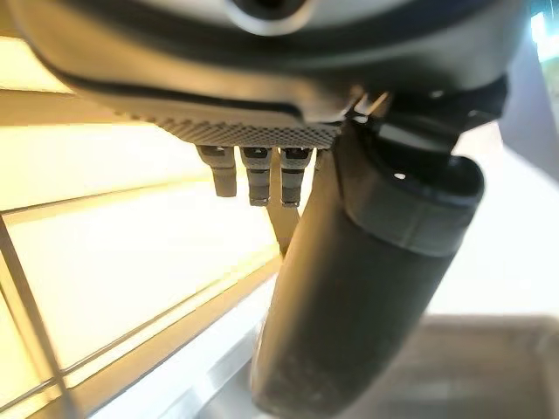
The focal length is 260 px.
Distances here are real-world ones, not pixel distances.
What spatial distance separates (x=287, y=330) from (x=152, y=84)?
7.3cm

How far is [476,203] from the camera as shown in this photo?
5.6cm

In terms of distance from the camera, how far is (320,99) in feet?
0.175

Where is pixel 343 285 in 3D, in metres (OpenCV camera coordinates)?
(0.014, 0.017, 0.070)

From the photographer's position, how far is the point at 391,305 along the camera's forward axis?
0.069 m

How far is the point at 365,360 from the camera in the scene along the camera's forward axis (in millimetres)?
79

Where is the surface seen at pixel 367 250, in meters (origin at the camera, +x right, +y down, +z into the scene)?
(0.018, 0.007, 0.064)

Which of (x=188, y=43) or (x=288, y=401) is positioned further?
(x=288, y=401)

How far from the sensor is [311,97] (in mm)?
53

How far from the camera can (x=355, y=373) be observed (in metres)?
0.081

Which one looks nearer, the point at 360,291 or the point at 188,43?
the point at 188,43

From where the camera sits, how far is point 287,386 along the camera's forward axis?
0.091m

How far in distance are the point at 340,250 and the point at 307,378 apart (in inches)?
1.91

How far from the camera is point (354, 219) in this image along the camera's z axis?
0.063 m

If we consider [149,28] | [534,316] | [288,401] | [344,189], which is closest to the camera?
[149,28]

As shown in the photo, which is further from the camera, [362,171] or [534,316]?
[534,316]

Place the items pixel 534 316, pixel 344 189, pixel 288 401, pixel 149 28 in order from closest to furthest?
pixel 149 28
pixel 344 189
pixel 288 401
pixel 534 316

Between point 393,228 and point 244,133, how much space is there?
45 millimetres

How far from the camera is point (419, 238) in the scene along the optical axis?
0.197 ft

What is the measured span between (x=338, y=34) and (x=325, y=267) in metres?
0.050

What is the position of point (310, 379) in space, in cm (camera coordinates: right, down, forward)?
(0.6, 5.1, 8.6)

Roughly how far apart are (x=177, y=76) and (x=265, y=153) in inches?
2.85
